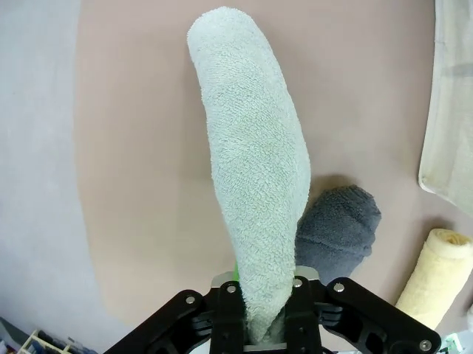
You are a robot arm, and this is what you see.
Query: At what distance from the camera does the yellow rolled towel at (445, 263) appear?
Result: 23.6cm
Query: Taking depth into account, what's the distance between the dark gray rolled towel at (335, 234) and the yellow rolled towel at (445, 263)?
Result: 16.4cm
